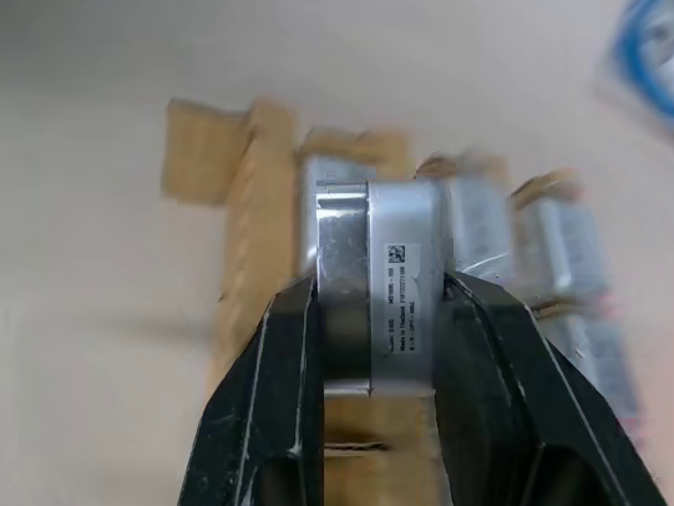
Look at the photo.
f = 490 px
(1) Could you estimate how far the surface at (x=312, y=294) is from the camera?
Solution: 8.7 centimeters
(2) distance camera the surface at (x=261, y=409)
Solution: 6.2 centimeters
(3) Check which of the surface at (x=484, y=229) and the surface at (x=303, y=302) is farther from the camera.
Solution: The surface at (x=484, y=229)
(4) What's the range from the camera to the surface at (x=459, y=476)?
Solution: 7.1 centimeters
(5) What's the camera depth reading for the surface at (x=512, y=318)?
Solution: 7.2 centimeters
